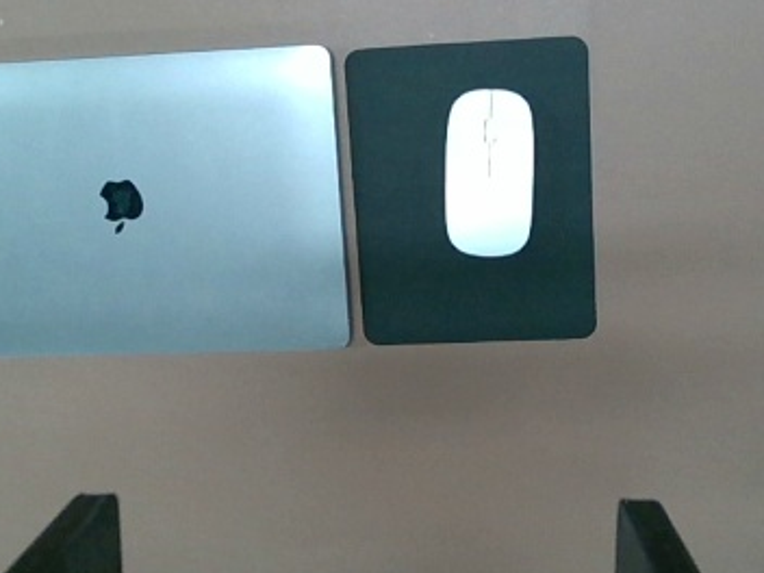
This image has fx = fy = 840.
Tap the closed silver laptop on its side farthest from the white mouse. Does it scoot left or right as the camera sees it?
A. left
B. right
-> B.
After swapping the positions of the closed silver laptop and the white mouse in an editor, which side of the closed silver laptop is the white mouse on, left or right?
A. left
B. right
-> A.
